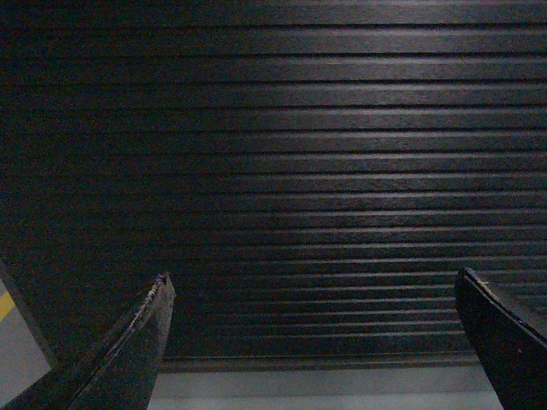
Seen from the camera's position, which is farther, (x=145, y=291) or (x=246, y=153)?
(x=246, y=153)

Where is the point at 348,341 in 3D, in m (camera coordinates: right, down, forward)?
(0.096, 0.186, 0.496)

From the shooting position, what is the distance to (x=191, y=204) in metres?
0.37

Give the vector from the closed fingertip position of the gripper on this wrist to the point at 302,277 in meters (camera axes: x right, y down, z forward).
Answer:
(0.018, 0.058, 0.331)

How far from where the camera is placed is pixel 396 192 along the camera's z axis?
1.225ft

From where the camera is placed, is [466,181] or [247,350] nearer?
[466,181]

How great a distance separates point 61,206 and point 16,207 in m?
0.05

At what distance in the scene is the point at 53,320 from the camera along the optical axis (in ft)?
1.49

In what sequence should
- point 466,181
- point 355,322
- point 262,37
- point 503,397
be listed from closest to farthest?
1. point 503,397
2. point 262,37
3. point 466,181
4. point 355,322

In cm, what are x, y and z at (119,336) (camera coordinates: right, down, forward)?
(-3.5, 2.7, 7.4)

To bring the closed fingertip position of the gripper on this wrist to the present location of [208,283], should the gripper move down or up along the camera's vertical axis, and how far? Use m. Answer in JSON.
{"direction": "down", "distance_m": 0.065}

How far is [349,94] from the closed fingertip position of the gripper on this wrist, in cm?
26.4

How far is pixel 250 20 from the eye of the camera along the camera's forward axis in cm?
29.0

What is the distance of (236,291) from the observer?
437 mm

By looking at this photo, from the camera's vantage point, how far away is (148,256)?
0.41 meters

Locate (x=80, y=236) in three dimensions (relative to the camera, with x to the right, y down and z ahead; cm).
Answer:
(-22.6, 2.6, 38.7)

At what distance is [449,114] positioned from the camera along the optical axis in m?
0.33

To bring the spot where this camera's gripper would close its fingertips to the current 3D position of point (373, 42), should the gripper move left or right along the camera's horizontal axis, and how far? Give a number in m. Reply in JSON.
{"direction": "right", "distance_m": 0.072}

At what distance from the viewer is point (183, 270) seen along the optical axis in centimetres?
41.8

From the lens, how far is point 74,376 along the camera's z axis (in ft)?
0.21

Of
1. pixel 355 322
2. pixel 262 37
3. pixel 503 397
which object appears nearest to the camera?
pixel 503 397

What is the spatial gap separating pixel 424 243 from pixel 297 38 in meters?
0.27

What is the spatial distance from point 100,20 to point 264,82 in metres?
0.15

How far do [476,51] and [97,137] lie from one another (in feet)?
1.19

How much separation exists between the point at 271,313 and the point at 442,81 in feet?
1.10

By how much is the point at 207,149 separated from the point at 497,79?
11.02 inches

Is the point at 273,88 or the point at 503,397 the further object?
the point at 273,88
